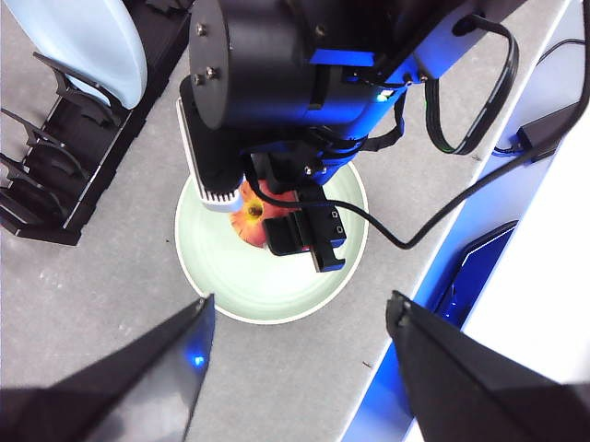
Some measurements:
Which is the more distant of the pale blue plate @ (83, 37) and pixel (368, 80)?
The pale blue plate @ (83, 37)
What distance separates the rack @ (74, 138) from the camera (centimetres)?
51.0 cm
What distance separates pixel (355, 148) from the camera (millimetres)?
217 mm
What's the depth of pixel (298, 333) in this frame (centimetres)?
41.1 cm
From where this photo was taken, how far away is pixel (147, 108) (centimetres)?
49.1 cm
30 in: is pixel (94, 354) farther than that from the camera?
No
